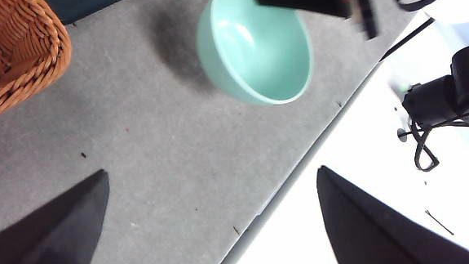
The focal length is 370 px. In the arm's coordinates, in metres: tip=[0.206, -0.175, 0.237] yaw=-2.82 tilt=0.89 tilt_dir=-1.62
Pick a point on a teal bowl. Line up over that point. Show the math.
Teal bowl: at (254, 46)
Where the gripper would land: (107, 232)
Gap right in the picture ≈ 0.125 m
Gap up in the picture ≈ 0.186 m
Picture right, in the arm's axes = (cos(yaw), sin(yaw)) = (cos(-2.82), sin(-2.82)) = (-0.949, -0.316)
Picture up, in the arm's axes = (-sin(yaw), cos(yaw)) = (0.316, -0.949)
Move = gap right * picture right + gap up * picture up = 0.125 * (-0.949, -0.316) + 0.186 * (0.316, -0.949) = (-0.060, -0.216) m
Goal = tip + move = (0.206, -0.175) + (-0.060, -0.216) = (0.146, -0.391) m
Length of the move = sqrt((-0.060)^2 + (-0.216)^2) = 0.224 m
Already lined up (within 0.02 m)? 0.224 >= 0.02, so no
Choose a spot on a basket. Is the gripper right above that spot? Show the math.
Basket: at (9, 46)
Where the gripper would land: (107, 232)
Gap right in the picture ≈ -0.097 m
Gap up in the picture ≈ 0.132 m
Picture right, in the arm's axes = (cos(yaw), sin(yaw)) = (cos(-2.82), sin(-2.82)) = (-0.949, -0.316)
Picture up, in the arm's axes = (-sin(yaw), cos(yaw)) = (0.316, -0.949)
Move = gap right * picture right + gap up * picture up = -0.097 * (-0.949, -0.316) + 0.132 * (0.316, -0.949) = (0.134, -0.095) m
Goal = tip + move = (0.206, -0.175) + (0.134, -0.095) = (0.340, -0.270) m
Length of the move = sqrt(0.134^2 + (-0.095)^2) = 0.164 m
Lined up (within 0.02 m)? 0.164 >= 0.02, so no
